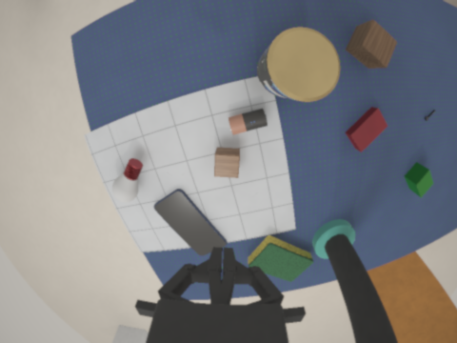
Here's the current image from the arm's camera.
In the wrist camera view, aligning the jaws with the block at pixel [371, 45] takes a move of 0.194 metres to the right and 0.191 metres up.
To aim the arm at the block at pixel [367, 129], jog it 0.218 metres to the right and 0.067 metres up.
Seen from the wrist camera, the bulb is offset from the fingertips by 0.156 metres to the left.
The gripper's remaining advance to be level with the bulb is 0.159 metres.
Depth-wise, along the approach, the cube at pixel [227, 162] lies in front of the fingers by 0.158 metres.
